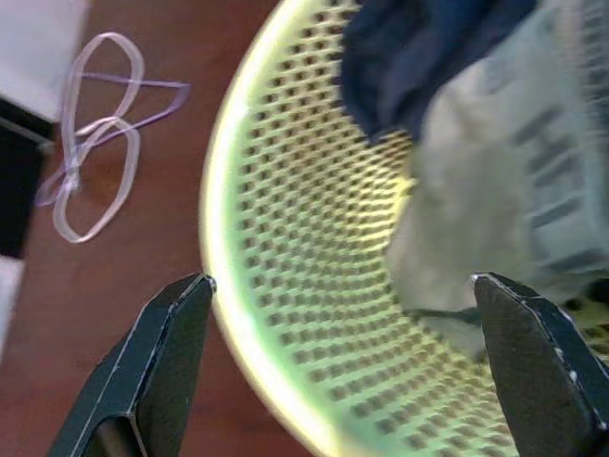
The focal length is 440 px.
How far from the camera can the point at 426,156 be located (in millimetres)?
212

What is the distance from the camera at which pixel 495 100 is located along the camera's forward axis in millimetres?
174

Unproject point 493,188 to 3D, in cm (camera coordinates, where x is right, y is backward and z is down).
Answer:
(7.9, -18.4, -1.7)

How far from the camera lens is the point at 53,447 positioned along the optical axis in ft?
0.200

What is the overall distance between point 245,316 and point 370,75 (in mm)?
155

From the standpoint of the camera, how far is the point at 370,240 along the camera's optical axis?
0.924ft

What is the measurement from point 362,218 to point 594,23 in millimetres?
168

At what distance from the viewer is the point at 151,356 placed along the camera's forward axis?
0.245 feet

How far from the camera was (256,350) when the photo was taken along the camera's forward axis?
0.607 feet

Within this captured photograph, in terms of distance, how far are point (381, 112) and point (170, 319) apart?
0.675ft

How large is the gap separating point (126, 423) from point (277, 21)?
0.243 metres

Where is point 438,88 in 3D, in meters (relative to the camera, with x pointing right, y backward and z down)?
(0.065, -0.217, -0.069)

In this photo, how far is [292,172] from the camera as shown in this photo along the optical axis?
26.9 cm

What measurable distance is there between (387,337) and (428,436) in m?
0.077

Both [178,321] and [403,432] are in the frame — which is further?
[403,432]

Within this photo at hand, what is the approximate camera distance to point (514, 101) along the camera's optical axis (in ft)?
0.546

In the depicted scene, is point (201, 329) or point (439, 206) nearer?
point (201, 329)

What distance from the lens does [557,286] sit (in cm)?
17.4

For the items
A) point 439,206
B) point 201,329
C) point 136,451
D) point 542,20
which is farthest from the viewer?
point 439,206

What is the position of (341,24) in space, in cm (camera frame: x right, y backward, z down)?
(2.1, -25.7, -11.8)

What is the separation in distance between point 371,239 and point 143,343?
21.7 centimetres

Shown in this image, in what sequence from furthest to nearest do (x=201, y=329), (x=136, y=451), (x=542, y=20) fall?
(x=542, y=20), (x=201, y=329), (x=136, y=451)

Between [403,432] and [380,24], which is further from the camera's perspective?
[380,24]
